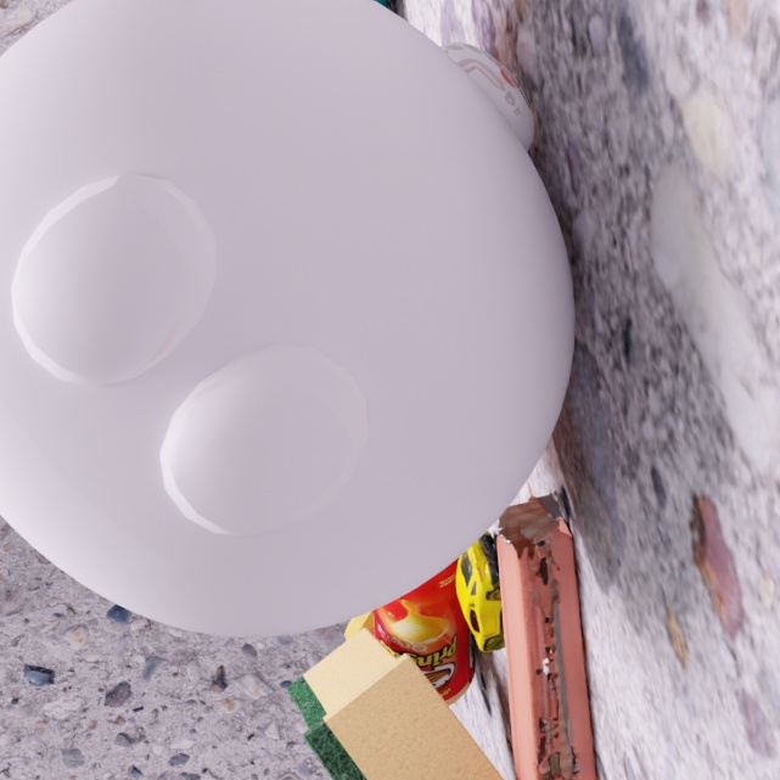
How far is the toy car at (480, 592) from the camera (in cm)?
75.4
